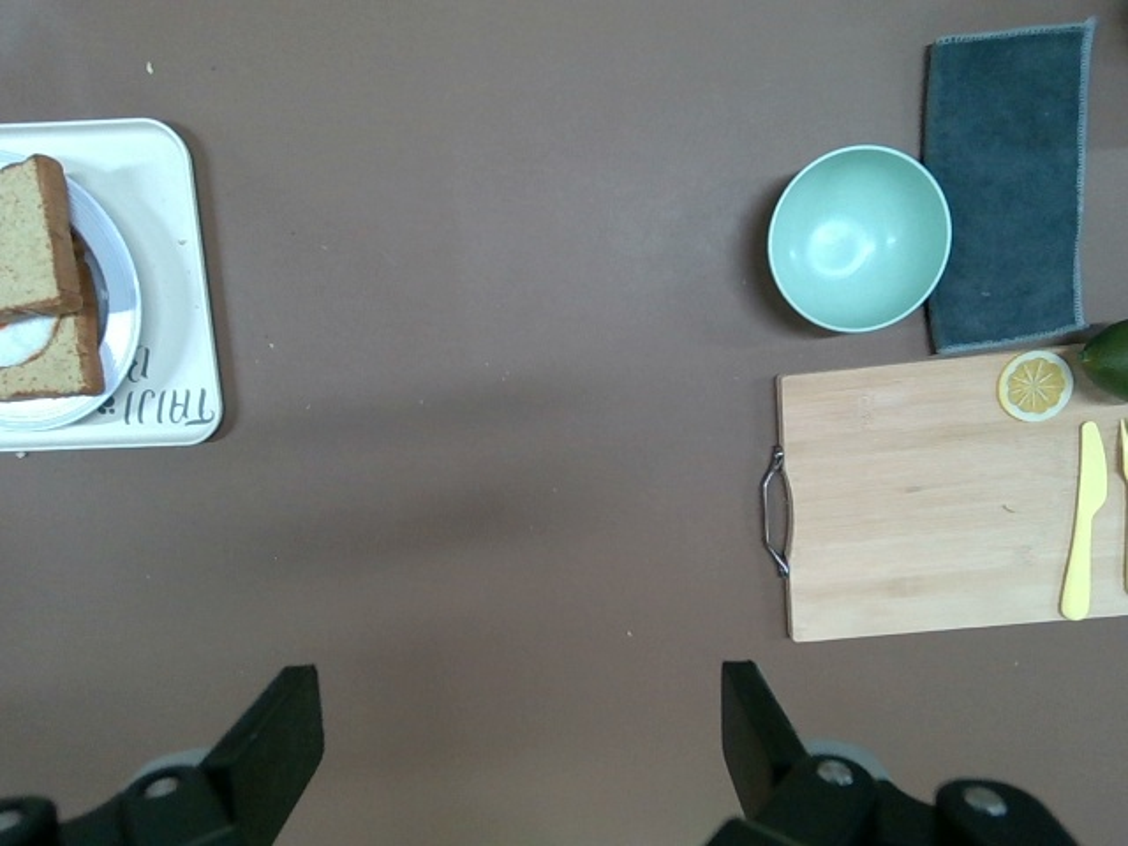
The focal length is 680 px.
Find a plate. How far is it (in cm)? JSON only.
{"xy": [108, 254], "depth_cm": 55.9}
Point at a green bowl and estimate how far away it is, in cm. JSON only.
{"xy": [859, 233], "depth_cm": 53.2}
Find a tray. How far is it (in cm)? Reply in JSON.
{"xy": [131, 163], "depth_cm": 55.0}
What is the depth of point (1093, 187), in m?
0.533
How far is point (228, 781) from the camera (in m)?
0.112
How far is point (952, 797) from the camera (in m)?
0.097
